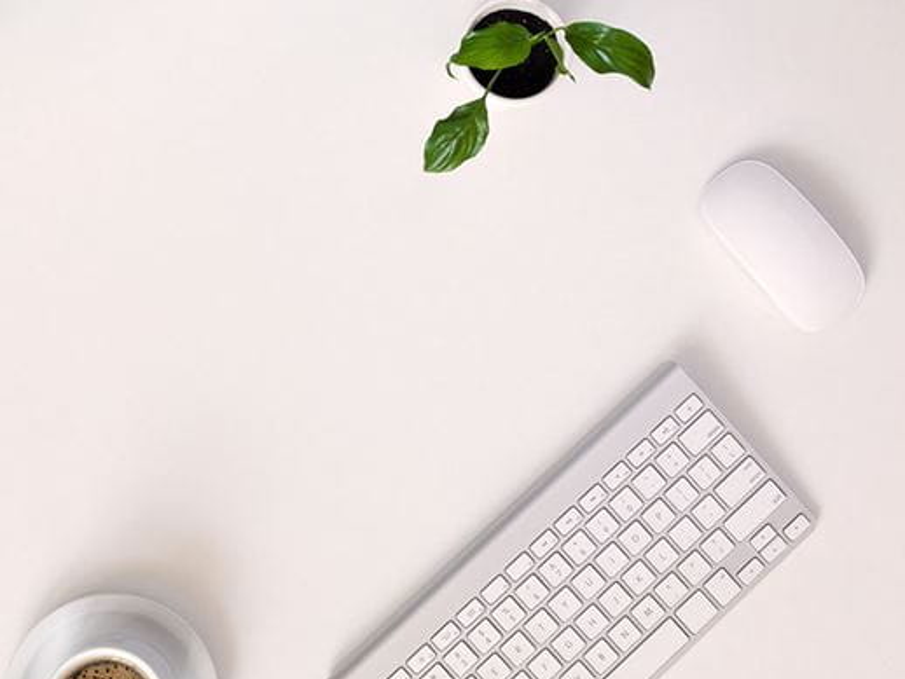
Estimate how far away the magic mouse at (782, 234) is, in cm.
81.5
